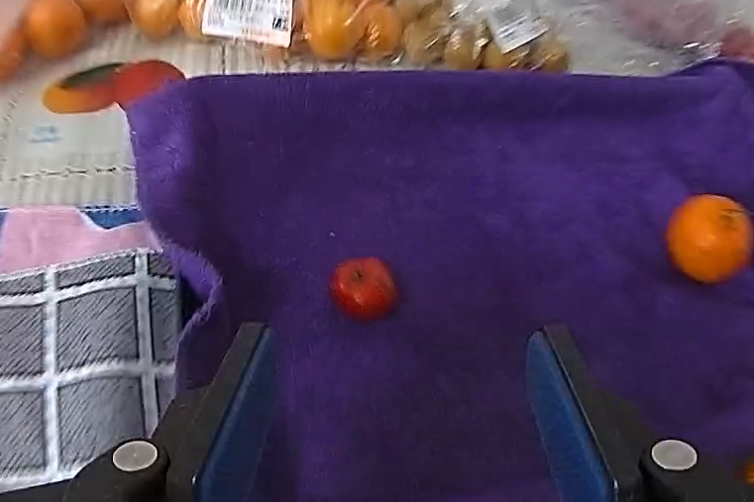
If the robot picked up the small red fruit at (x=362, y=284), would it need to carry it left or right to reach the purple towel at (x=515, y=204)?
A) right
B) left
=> A
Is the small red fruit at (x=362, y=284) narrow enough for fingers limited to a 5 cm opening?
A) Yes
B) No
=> A
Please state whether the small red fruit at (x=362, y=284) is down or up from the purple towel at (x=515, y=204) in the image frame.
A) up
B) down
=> B
